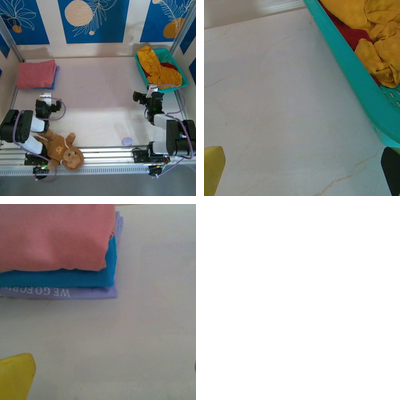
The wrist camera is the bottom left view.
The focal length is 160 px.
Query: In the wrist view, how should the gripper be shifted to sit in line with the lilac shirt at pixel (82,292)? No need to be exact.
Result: left: 35mm, up: 1mm
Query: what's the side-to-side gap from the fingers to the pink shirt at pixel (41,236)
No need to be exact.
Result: left: 66mm
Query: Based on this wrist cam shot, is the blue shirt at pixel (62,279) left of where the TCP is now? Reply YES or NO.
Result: YES
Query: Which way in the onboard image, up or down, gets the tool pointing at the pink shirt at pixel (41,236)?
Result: up
